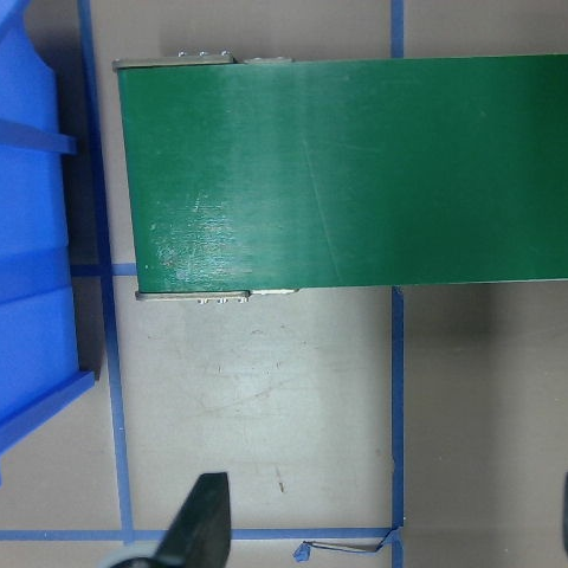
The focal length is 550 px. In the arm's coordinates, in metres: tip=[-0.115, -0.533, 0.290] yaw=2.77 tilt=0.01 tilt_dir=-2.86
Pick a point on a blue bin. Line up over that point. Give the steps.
Blue bin: pixel (31, 378)
Where the gripper would land: (375, 315)
Error right in the image ≈ -0.247 m
Error up in the image ≈ -0.028 m
Image right, in the arm's axes = (cos(yaw), sin(yaw)) = (cos(2.77), sin(2.77)) = (-0.932, 0.363)
Image up, in the arm's axes = (-sin(yaw), cos(yaw)) = (-0.363, -0.932)
Move = error right × image right + error up × image up = -0.247 × (-0.932, 0.363) + (-0.028) × (-0.363, -0.932) = (0.240, -0.064) m
New position = tip + move = (-0.115, -0.533) + (0.240, -0.064) = (0.125, -0.597) m
Length of the move = √(0.240² + (-0.064)²) = 0.248 m
Lined up already (within 0.02 m)? 0.248 ≥ 0.02, so no
